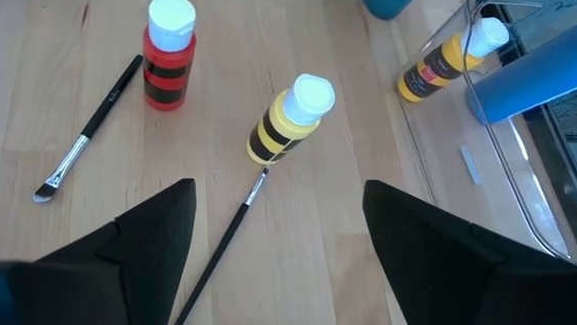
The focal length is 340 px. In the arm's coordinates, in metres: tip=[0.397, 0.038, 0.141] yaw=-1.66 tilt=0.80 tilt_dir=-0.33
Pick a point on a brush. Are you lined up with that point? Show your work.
Brush: at (228, 237)
Going straight down, the gripper lands at: (214, 243)
Gap right in the picture ≈ 0.010 m
Gap up in the picture ≈ 0.005 m
Picture right, in the arm's axes = (cos(yaw), sin(yaw)) = (cos(-1.66), sin(-1.66)) = (-0.089, -0.996)
Picture up, in the arm's axes = (-sin(yaw), cos(yaw)) = (0.996, -0.089)
Move = gap right × picture right + gap up × picture up = 0.010 × (-0.089, -0.996) + 0.005 × (0.996, -0.089) = (0.004, -0.010) m
Goal = tip + move = (0.397, 0.038) + (0.004, -0.010) = (0.401, 0.028) m
Distance to move = √(0.004² + (-0.010)²) = 0.011 m
Lined up (within 0.02 m)? 0.011 < 0.02, so yes
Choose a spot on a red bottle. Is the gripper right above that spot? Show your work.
Red bottle: at (169, 52)
Going straight down, the gripper lands at: (214, 243)
Gap right in the picture ≈ -0.045 m
Gap up in the picture ≈ 0.103 m
Picture right, in the arm's axes = (cos(yaw), sin(yaw)) = (cos(-1.66), sin(-1.66)) = (-0.089, -0.996)
Picture up, in the arm's axes = (-sin(yaw), cos(yaw)) = (0.996, -0.089)
Move = gap right × picture right + gap up × picture up = -0.045 × (-0.089, -0.996) + 0.103 × (0.996, -0.089) = (0.107, 0.036) m
Goal = tip + move = (0.397, 0.038) + (0.107, 0.036) = (0.504, 0.074) m
Distance to move = √(0.107² + 0.036²) = 0.113 m
Lined up (within 0.02 m)? 0.113 ≥ 0.02, so no
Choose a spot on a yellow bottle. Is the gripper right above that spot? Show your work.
Yellow bottle: at (292, 118)
Going straight down, the gripper lands at: (214, 243)
Gap right in the picture ≈ 0.033 m
Gap up in the picture ≈ 0.068 m
Picture right, in the arm's axes = (cos(yaw), sin(yaw)) = (cos(-1.66), sin(-1.66)) = (-0.089, -0.996)
Picture up, in the arm's axes = (-sin(yaw), cos(yaw)) = (0.996, -0.089)
Move = gap right × picture right + gap up × picture up = 0.033 × (-0.089, -0.996) + 0.068 × (0.996, -0.089) = (0.065, -0.039) m
Goal = tip + move = (0.397, 0.038) + (0.065, -0.039) = (0.462, -0.001) m
Distance to move = √(0.065² + (-0.039)²) = 0.076 m
Lined up (within 0.02 m)? 0.076 ≥ 0.02, so no
